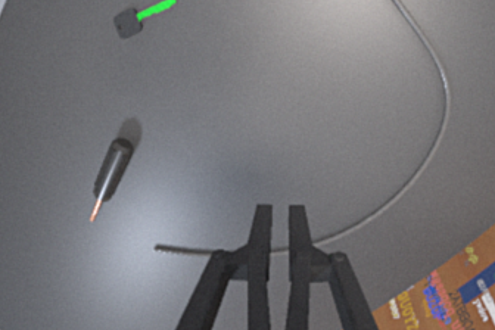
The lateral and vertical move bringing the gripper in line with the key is 11.2 cm left and 10.0 cm up.
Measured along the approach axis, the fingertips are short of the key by 10.1 cm.
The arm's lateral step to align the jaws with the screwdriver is 14.7 cm left.
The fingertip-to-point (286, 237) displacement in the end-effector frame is 0.4 cm right, 10.5 cm down and 11.1 cm forward.
